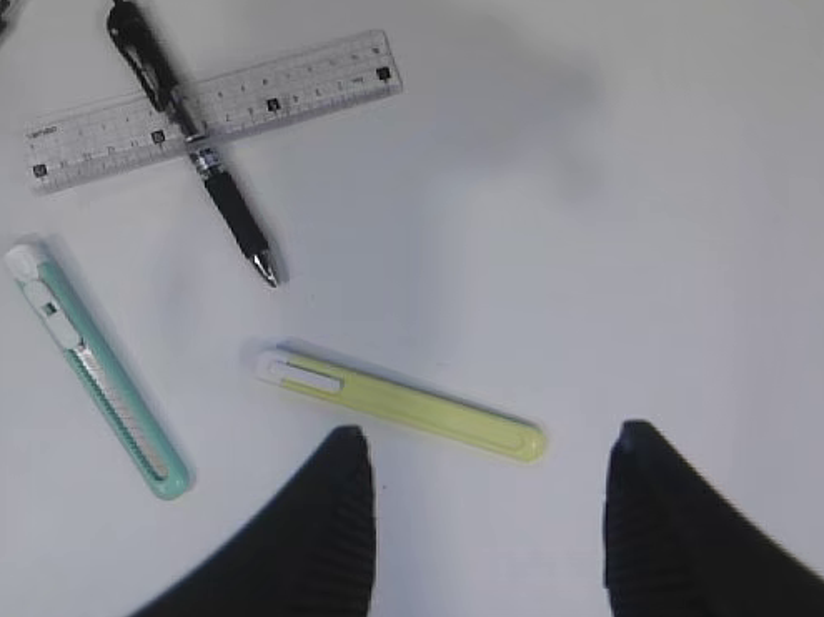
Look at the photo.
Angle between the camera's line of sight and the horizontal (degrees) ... 83
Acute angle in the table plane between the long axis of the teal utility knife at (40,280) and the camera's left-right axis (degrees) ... 58
